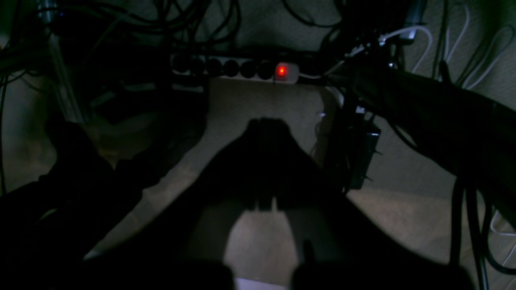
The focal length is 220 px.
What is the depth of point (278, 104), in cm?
63.3
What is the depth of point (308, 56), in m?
0.535
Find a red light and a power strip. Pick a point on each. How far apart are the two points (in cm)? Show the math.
Red light: pixel (282, 71), depth ≈ 51.9 cm
Power strip: pixel (251, 69), depth ≈ 52.8 cm
Gap across the image ≈ 7.3 cm
Depth gap = 52.8 − 51.9 = 0.9 cm
Distance = √(gap across the image² + depth gap²) = √(7.3² + 0.9²) = 7.4 cm
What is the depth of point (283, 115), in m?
0.644
